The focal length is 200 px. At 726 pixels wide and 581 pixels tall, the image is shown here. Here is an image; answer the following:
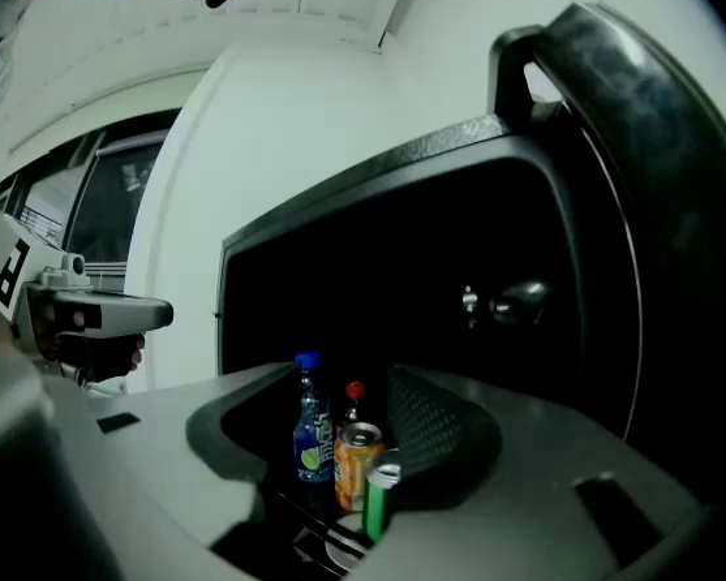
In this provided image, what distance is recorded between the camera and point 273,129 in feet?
1.811

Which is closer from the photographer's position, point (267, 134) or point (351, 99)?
point (267, 134)

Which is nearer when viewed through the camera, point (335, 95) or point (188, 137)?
point (188, 137)

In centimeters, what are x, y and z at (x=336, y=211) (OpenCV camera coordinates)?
(-1.8, -5.6, 13.0)

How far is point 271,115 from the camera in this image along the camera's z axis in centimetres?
55.4

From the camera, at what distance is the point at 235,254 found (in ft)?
0.712

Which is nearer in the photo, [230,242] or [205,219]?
[230,242]

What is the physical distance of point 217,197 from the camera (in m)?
0.481

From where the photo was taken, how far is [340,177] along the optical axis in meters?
0.130

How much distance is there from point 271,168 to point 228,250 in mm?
486

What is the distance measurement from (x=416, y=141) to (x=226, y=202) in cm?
62.7

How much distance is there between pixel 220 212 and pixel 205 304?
0.920 ft

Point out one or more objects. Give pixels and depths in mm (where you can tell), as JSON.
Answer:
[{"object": "green can", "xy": [381, 498]}, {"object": "red-capped bottle", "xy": [353, 396], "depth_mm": 279}, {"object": "fridge", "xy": [425, 266]}, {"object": "orange can", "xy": [356, 461]}]

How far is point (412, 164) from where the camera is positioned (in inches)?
4.00

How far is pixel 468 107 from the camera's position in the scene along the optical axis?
462 millimetres

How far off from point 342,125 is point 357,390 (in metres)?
0.896

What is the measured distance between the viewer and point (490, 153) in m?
0.078

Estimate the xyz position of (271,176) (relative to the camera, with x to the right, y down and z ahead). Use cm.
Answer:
(-29.7, -37.2, 53.9)
